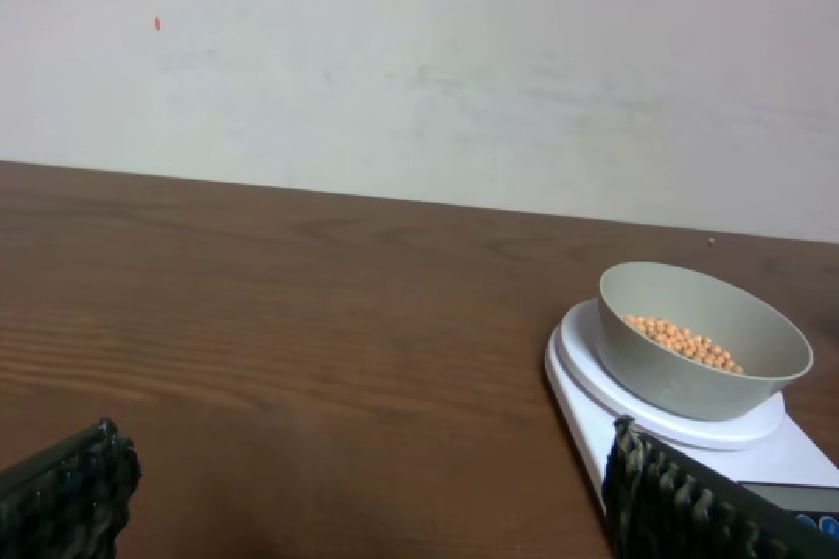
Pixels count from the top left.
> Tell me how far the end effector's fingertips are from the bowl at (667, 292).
I estimate 334 millimetres.
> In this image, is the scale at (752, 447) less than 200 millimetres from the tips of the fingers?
No.
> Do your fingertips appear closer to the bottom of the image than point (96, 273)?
Yes.
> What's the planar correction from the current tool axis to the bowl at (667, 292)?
It's 206 millimetres right and 92 millimetres down.
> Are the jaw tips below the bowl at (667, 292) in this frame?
Yes.
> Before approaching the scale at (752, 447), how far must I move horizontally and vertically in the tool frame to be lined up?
Go 227 millimetres right and 151 millimetres down.
